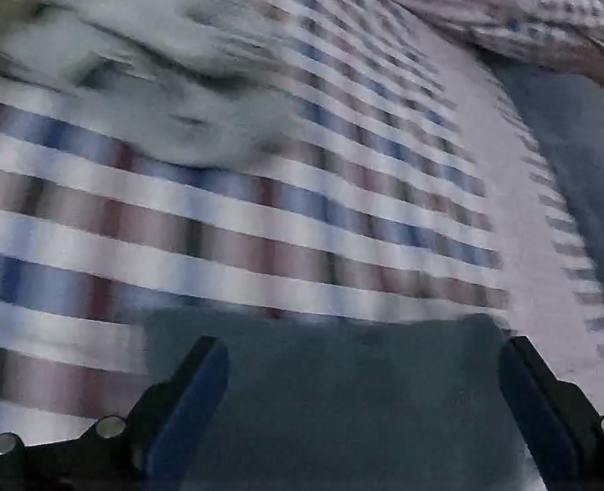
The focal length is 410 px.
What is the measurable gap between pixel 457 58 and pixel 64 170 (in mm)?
736

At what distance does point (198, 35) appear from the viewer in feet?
0.758

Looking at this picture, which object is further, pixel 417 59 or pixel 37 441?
pixel 417 59

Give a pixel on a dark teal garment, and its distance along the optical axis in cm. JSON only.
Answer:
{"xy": [368, 439], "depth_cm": 22.3}

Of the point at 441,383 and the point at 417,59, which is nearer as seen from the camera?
the point at 441,383

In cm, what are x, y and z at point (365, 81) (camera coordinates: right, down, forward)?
(7.1, -19.1, 45.1)

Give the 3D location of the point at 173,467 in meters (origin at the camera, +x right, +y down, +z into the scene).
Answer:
(-0.028, 0.046, 0.075)

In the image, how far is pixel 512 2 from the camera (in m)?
0.633

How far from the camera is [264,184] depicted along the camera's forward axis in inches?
11.61

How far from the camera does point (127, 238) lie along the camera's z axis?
0.220 meters

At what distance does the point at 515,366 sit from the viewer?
9.2 centimetres

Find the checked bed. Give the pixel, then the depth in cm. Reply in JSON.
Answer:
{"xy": [167, 237], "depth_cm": 23.5}

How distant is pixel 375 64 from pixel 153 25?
337 mm

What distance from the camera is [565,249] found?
2.019 feet

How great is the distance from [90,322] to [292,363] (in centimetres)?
11.4

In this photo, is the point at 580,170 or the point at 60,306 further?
the point at 580,170

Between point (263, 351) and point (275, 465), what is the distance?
0.211ft

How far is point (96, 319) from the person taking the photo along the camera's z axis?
0.191m

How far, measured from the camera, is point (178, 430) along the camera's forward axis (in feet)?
0.264
